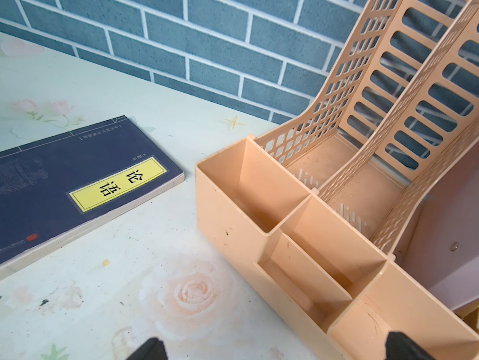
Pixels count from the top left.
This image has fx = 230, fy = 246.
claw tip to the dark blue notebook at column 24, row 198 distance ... 274 mm
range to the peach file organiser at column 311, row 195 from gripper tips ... 131 mm
